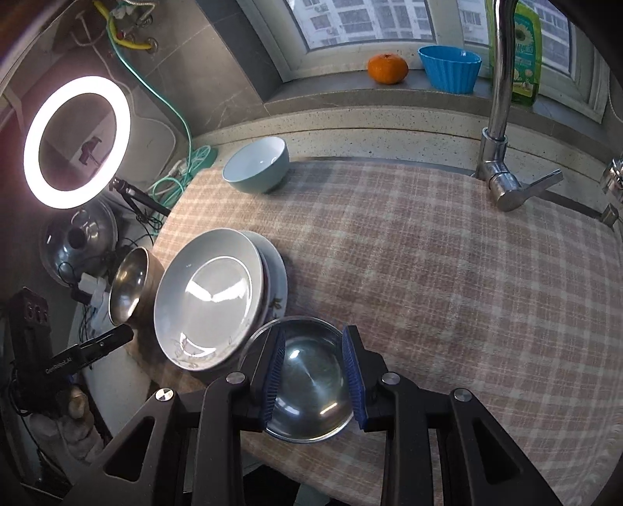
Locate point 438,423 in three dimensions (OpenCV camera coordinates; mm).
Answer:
(42, 51, 61)

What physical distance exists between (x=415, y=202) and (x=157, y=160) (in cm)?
71.3

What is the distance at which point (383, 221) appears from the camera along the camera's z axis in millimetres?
279

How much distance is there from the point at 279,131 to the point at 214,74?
0.222 m

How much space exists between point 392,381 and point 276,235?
274 mm

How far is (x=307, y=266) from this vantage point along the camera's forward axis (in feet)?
0.940

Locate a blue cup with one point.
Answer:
[450, 68]

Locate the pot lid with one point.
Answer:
(80, 243)

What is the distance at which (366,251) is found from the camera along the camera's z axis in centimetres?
27.0

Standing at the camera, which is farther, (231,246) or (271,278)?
(231,246)

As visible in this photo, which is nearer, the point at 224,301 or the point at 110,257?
the point at 224,301

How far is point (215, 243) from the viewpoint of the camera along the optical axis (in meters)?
0.310

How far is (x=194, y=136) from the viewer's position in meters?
0.610

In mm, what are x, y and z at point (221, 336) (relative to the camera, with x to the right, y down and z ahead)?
(-107, 78, 262)

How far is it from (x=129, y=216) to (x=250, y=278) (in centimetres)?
60.6

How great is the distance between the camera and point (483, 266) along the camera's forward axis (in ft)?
0.705

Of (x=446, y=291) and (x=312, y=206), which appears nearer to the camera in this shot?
(x=446, y=291)

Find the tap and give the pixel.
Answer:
(500,117)

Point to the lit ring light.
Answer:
(76, 142)

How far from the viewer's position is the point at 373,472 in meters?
0.173

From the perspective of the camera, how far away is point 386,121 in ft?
1.238
